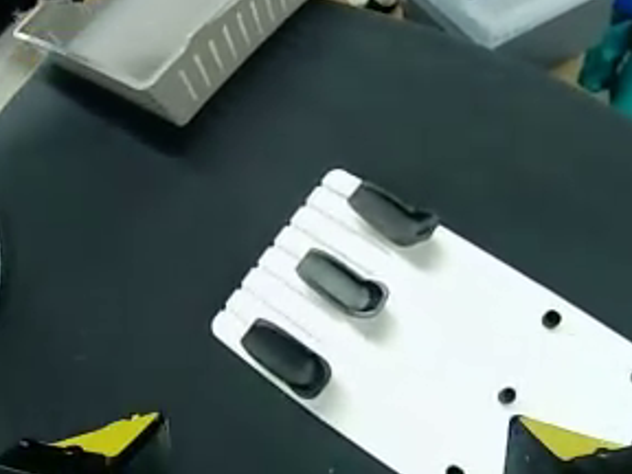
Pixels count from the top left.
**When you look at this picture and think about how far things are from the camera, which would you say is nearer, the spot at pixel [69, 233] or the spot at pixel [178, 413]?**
the spot at pixel [178, 413]

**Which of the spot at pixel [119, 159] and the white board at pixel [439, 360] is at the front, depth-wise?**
the white board at pixel [439, 360]

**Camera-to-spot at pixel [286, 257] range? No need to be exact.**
approx. 34 cm

